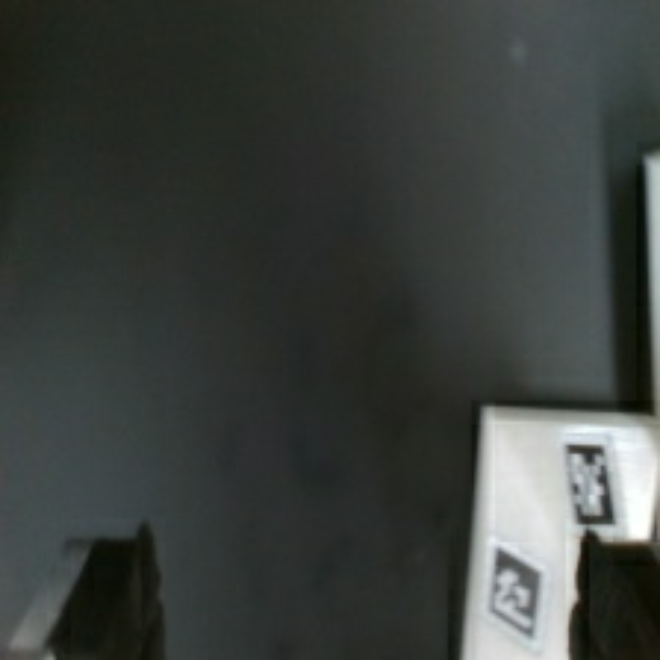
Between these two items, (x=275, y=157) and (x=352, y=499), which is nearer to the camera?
(x=275, y=157)

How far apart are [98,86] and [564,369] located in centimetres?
20.5

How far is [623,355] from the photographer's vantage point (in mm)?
216

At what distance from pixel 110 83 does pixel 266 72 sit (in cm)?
5.7

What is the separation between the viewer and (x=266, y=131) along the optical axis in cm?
18.1

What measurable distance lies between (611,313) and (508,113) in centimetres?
7.4

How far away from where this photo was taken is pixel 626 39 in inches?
7.59

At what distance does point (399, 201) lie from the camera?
0.629 feet

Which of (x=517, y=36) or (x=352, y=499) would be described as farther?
(x=352, y=499)

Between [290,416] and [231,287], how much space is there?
1.59 inches

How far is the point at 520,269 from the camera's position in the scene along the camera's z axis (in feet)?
0.666

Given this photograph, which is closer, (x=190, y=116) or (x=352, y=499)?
(x=190, y=116)

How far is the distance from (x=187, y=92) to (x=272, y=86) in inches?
1.26

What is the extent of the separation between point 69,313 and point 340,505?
0.394ft

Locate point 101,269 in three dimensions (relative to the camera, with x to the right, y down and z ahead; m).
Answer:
(-0.091, -0.012, 0.182)

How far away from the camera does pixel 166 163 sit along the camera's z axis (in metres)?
0.179

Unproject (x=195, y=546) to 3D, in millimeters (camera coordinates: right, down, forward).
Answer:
(-61, 55, 205)

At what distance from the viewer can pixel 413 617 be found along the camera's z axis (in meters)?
0.225

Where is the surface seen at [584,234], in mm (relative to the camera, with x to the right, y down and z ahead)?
(109, -22, 204)

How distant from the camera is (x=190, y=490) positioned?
0.660 ft

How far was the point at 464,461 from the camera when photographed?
0.704ft
